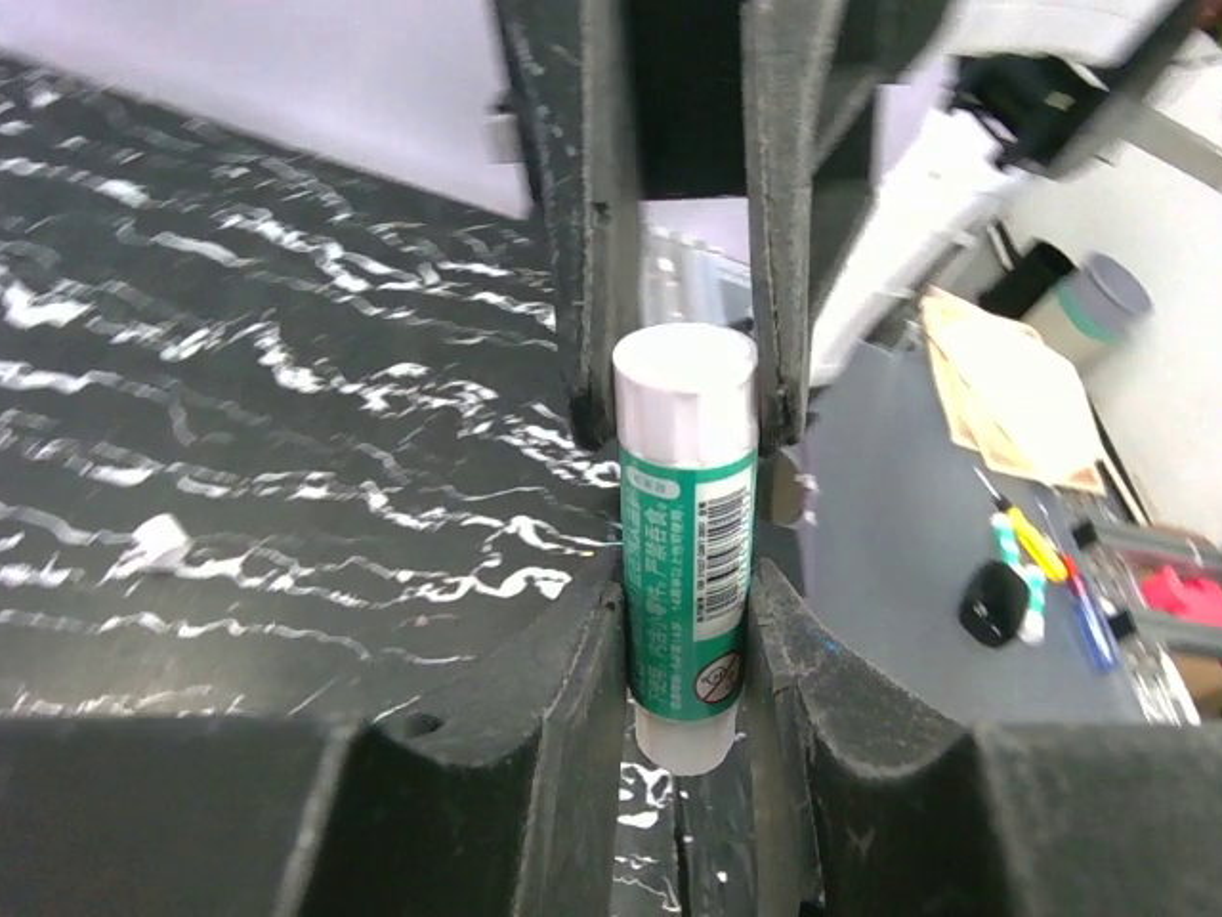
Prompt: For my lab report, what is the width of the small cylindrical glue stick at (686, 362)?
Response: Roughly 1.8 cm.

